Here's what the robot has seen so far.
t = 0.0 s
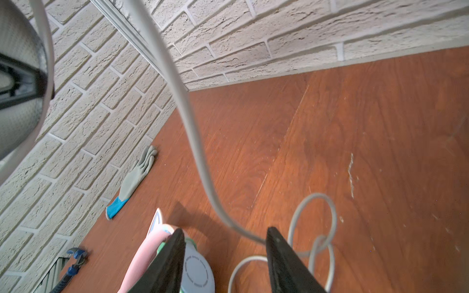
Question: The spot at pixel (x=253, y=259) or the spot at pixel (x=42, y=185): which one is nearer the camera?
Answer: the spot at pixel (x=253, y=259)

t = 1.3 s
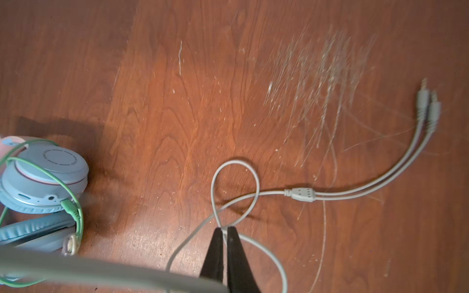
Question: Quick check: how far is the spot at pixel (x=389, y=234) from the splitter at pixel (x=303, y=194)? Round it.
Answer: 4 inches

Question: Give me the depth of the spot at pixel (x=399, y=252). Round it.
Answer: 7 inches

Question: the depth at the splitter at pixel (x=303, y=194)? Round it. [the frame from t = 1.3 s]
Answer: 8 inches

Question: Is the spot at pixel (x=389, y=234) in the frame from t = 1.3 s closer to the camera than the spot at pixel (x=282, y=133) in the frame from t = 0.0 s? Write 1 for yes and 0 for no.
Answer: 1

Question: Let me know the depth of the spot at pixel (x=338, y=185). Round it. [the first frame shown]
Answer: 8 inches

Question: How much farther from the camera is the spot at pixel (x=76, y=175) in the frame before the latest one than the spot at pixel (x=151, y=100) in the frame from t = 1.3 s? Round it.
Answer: 12 inches

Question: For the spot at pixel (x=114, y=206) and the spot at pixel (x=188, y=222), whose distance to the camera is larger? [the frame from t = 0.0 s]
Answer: the spot at pixel (x=114, y=206)

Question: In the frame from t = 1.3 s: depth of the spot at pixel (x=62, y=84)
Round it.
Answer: 11 inches

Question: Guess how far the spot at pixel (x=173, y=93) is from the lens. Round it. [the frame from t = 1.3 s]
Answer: 10 inches

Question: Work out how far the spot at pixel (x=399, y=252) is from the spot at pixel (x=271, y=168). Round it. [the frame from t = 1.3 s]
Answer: 7 inches

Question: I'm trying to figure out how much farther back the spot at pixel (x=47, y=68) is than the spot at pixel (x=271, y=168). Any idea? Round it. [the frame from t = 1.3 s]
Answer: 3 inches

